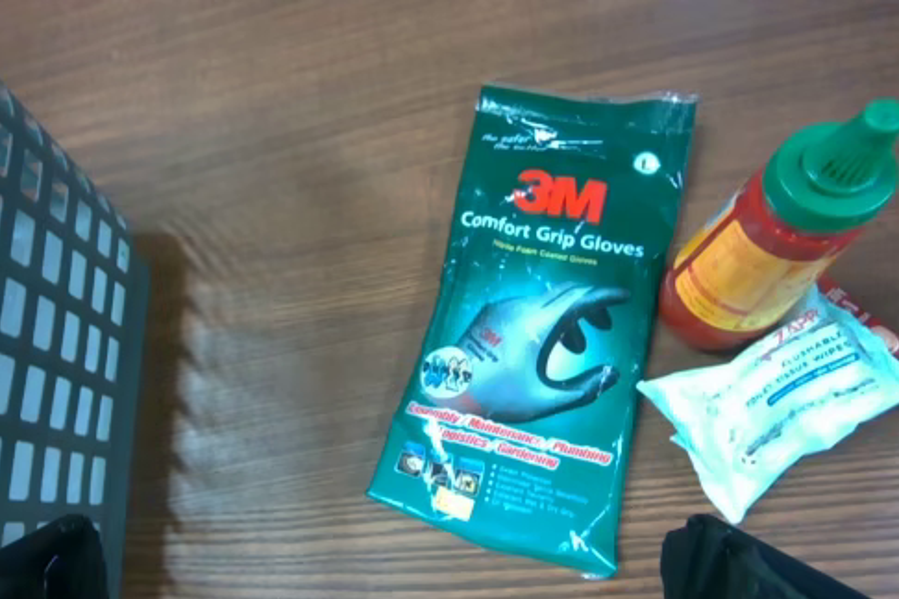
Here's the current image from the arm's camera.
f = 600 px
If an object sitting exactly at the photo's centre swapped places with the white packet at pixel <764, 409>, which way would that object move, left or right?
right

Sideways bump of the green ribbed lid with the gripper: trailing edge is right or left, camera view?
left

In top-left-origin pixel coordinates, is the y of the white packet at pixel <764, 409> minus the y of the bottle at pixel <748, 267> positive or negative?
positive

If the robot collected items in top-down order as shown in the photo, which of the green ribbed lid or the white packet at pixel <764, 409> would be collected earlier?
the green ribbed lid

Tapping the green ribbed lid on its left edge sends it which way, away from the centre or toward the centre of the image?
away from the centre

